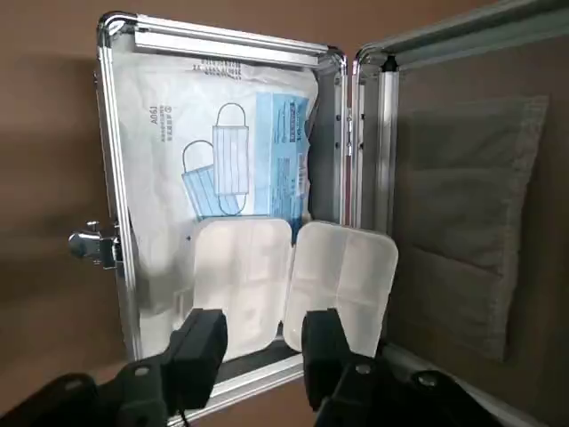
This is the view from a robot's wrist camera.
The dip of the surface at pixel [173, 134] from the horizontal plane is 9 degrees.
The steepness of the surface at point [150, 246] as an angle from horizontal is 18 degrees.
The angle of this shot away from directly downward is 32 degrees.
